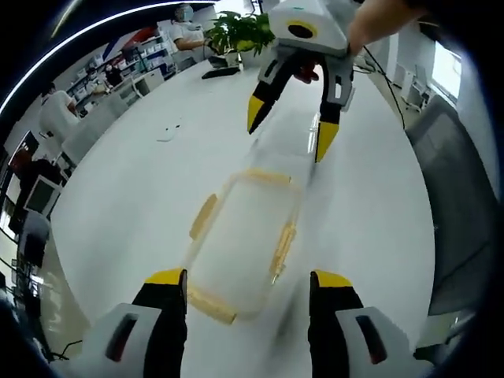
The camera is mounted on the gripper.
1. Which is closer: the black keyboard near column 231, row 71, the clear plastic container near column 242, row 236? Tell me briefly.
Going with the clear plastic container.
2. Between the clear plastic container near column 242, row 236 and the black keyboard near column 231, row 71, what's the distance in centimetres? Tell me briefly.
Around 71.5 centimeters.
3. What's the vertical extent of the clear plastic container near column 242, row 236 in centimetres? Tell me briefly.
Its top is 2.9 centimeters up.
